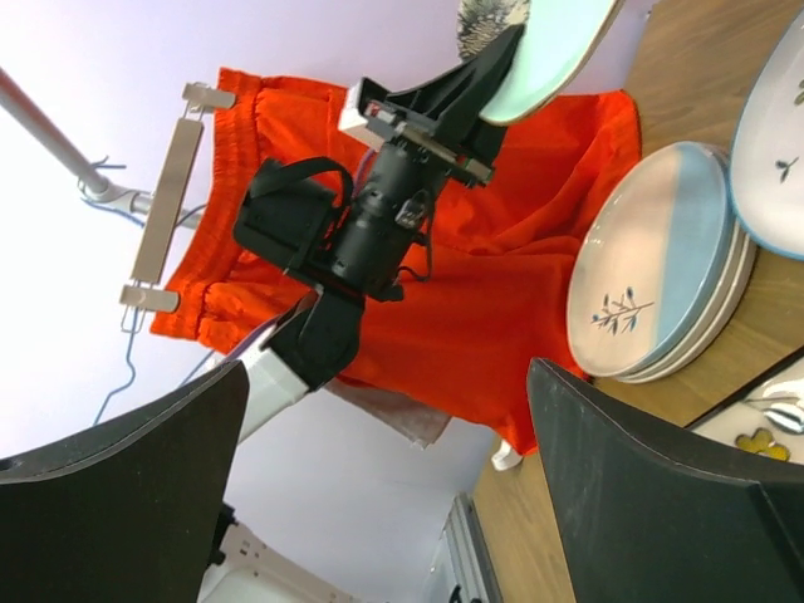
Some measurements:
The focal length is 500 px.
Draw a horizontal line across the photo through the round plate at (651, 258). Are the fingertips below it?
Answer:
Yep
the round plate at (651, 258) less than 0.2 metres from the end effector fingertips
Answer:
Nope
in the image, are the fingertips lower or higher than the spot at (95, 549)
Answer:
Higher
